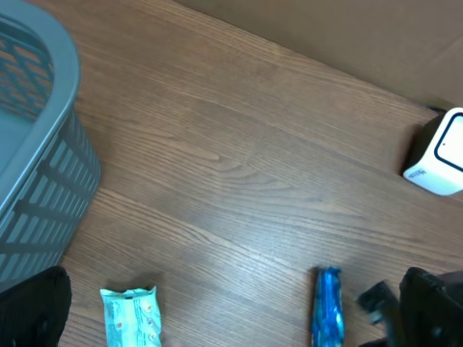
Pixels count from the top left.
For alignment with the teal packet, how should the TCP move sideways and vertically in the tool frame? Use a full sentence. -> Along its own axes, the gripper should go toward the teal packet by 5.3 inches to the left and 10.4 inches down.
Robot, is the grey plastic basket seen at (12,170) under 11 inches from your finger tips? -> yes
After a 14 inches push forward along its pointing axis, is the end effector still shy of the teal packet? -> no
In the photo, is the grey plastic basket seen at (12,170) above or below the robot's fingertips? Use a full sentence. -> In the photo, the grey plastic basket seen at (12,170) is above the robot's fingertips.
